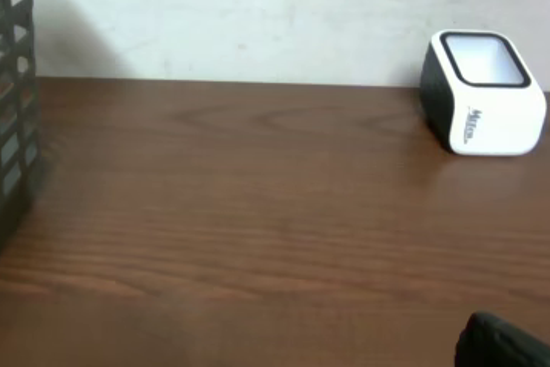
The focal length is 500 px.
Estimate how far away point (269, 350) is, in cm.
29.0
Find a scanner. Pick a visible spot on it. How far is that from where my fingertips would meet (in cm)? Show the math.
Where the fingertips would meet: pixel (213, 340), depth ≈ 9.5 cm
Scanner: pixel (484, 94), depth ≈ 45.3 cm
Ahead = object depth - fingertip depth = 45.3 - 9.5 = 35.8 cm
Right of the fingertips ≈ 24.4 cm
Down from the fingertips ≈ -9.7 cm
Total distance = √(ahead² + right² + down²) = √(35.8² + 24.4² + (-9.7)²) = 44.4 cm
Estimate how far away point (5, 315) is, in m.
0.31
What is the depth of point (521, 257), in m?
0.36
